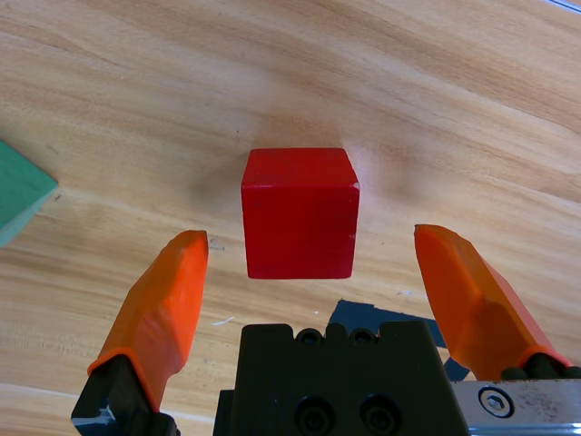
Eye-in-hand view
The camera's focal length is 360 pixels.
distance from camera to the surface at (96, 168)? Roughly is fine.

roughly 157 mm

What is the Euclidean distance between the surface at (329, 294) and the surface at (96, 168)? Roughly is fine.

roughly 130 mm

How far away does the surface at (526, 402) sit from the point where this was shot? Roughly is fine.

roughly 68 mm

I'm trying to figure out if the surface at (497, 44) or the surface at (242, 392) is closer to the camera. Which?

the surface at (242, 392)

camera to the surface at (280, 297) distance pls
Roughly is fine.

roughly 195 mm

